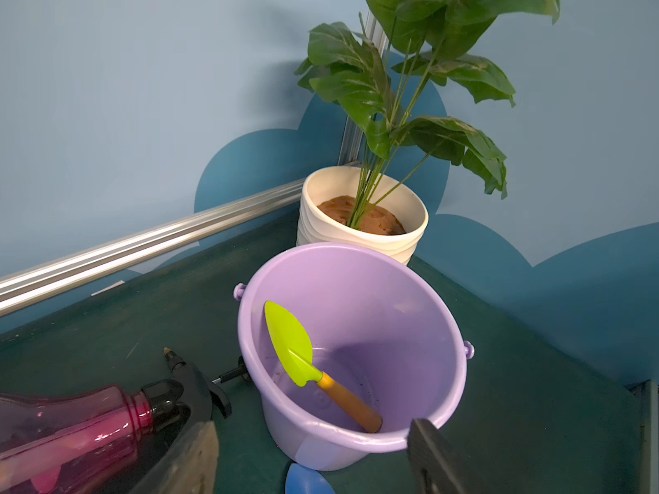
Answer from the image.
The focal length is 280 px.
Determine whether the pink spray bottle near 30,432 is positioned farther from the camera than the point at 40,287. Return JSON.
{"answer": false}
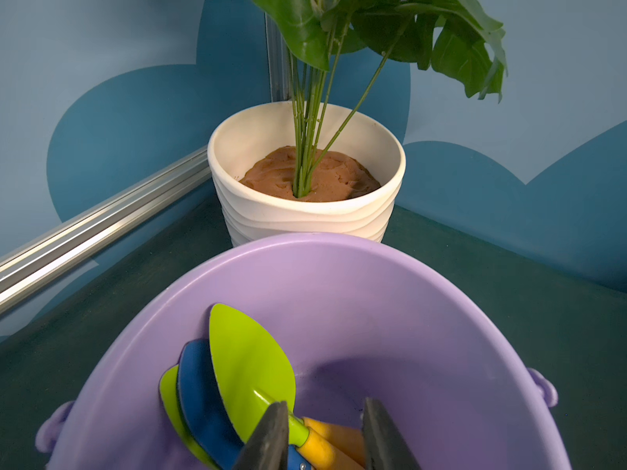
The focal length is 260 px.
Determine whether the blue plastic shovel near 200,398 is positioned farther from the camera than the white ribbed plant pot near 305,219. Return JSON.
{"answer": false}
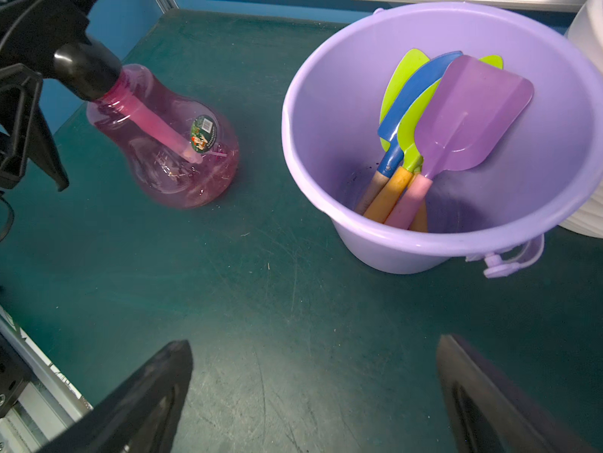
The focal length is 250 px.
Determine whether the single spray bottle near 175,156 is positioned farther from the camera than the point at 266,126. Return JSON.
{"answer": false}
